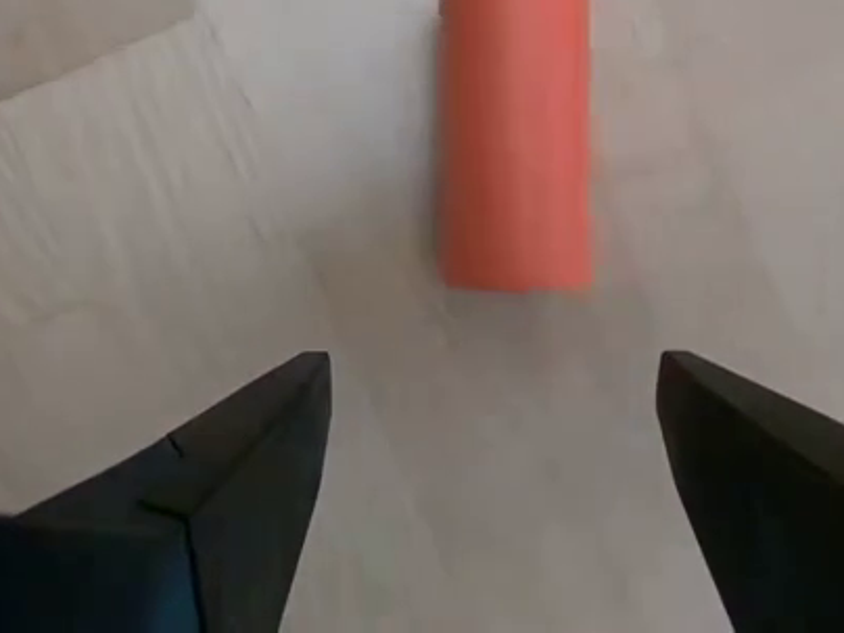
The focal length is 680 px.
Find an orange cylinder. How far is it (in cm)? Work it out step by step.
Position in the image: (514, 44)
Edge pixels: (441, 123), (588, 123)
Apparent size = 588 - 441 = 147 px
Physical size: about 2.7 cm
Depth = focal length * physical size / apparent size = 680 * 2.7 / 147 = 12.5 cm
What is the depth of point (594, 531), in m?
0.154
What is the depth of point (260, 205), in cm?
14.6
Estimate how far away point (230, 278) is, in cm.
14.6
